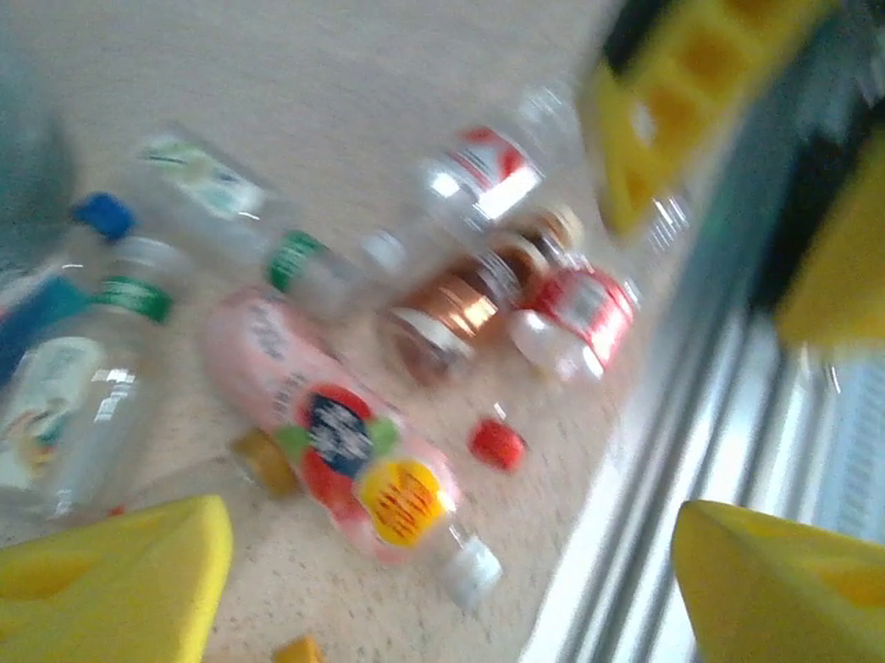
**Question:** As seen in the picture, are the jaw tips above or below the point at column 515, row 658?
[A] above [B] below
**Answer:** [A]

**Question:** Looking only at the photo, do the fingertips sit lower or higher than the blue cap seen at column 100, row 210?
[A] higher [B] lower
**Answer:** [B]

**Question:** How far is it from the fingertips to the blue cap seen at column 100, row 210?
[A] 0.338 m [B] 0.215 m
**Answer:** [A]

